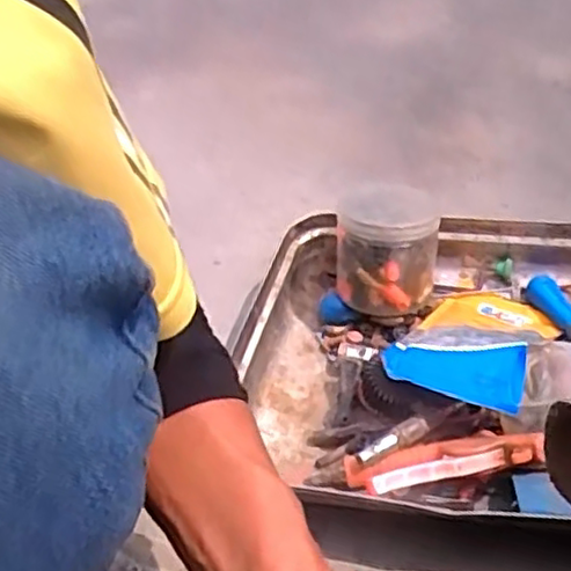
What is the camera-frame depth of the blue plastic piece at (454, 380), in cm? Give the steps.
Edges: (386, 375), (526, 375)
Actual span parallel to the image plane ≈ 9.9 cm
Apparent span = 526 − 386 = 140 px
Focal length ≈ 770 px
Distance = focal length × actual span / apparent span = 770 × 9.9 / 140 = 54.5 cm
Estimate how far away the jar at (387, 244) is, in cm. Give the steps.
Edges: (382, 183), (383, 323)
Actual span parallel to the image plane ≈ 11.9 cm
Apparent span = √((383 − 382)² + (323 − 183)²) = 140 px
Distance = focal length × actual span / apparent span = 770 × 11.9 / 140 = 65.5 cm
